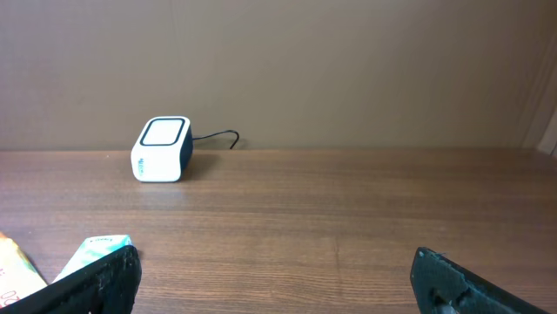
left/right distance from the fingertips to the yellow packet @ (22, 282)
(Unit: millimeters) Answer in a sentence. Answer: Compared with the fingertips, the yellow packet @ (22, 282) sits off to the side by 267 millimeters left.
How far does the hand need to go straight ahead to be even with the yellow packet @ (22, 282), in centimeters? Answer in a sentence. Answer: Looking down the gripper's axis, the fingertips are behind the yellow packet @ (22, 282) by 13.9 centimeters.
